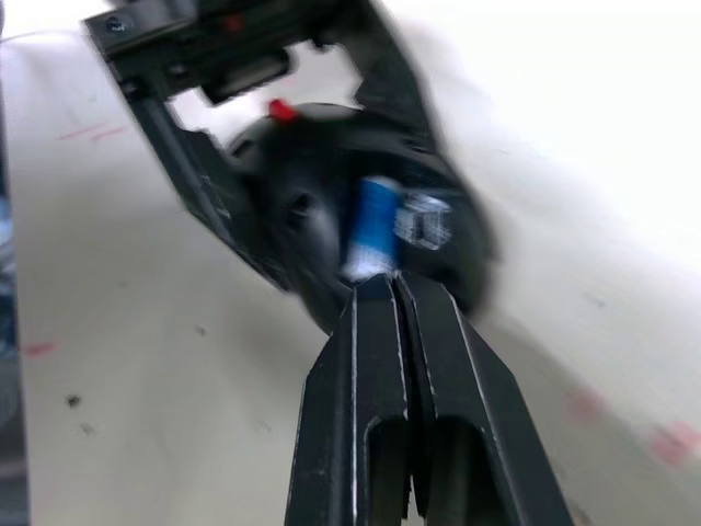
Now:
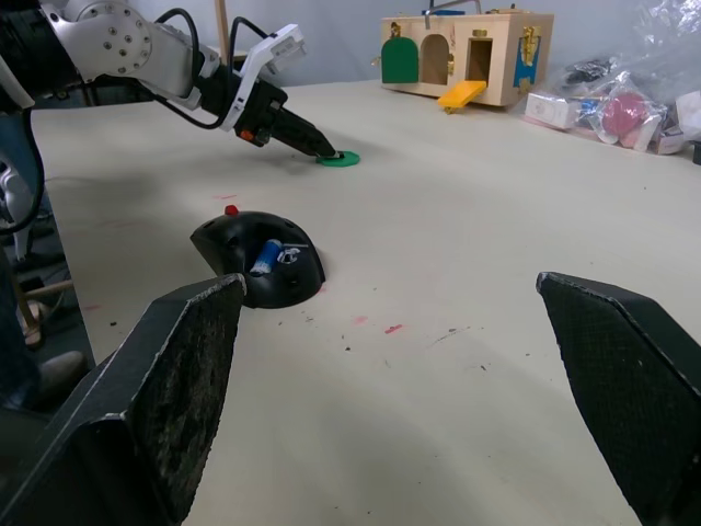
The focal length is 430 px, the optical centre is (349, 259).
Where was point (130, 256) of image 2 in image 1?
[111, 210]
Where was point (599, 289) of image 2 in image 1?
on the gripper
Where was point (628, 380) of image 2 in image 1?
on the gripper
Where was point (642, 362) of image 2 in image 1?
on the gripper
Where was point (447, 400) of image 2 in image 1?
out of view
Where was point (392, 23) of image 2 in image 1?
out of view
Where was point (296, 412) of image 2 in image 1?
out of view
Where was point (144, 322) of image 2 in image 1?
on the gripper
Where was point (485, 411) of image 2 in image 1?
out of view
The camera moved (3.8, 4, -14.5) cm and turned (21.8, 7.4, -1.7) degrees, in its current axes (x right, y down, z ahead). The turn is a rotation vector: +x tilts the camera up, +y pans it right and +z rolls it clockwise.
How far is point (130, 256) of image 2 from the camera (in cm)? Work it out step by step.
In image 1: (111, 210)
Lens distortion: small
Without the rotation = (111, 210) rotated by (-21.8, -7.4, 1.7) degrees = (23, 371)
Shift in y = 371 - 256 = 115 px
Pixels from centre = 371 - 259 = 112 px
Depth = (focal length * move down - pixels from centre * move ahead) / shift = (430 * 4 - 112 * (-14.5)) / 115 = (1720 - (-1624)) / 115 = 3344 / 115 = 29.1 cm
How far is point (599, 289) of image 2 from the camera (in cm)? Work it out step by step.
In image 1: it moves with the camera, so can't triangulate
Depth ≈ 8.2 cm
